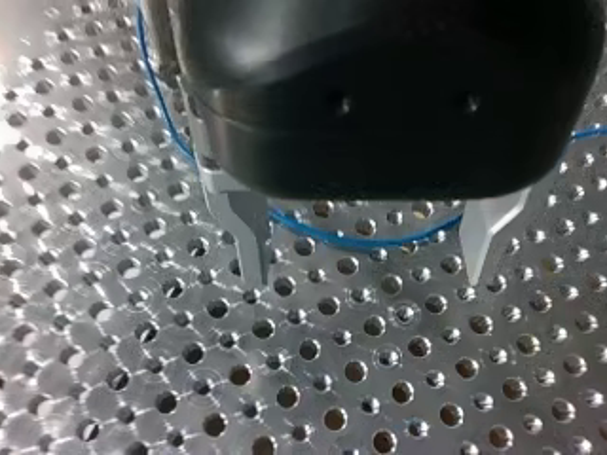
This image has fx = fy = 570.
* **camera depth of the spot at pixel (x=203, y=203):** 253 mm
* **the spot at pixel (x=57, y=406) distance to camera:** 213 mm
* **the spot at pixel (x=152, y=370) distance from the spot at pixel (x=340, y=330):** 75 mm
